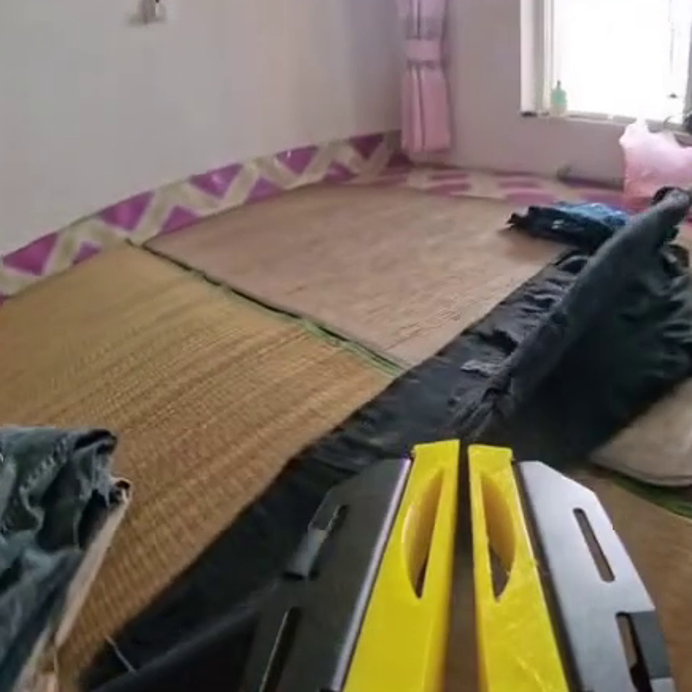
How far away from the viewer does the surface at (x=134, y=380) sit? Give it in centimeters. ~82.0 cm.
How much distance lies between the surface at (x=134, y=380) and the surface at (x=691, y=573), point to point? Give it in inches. ~35.5 in.
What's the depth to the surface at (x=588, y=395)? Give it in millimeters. ~528 mm.
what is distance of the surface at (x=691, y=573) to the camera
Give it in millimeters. ~290 mm.
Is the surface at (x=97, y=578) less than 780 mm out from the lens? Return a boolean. True
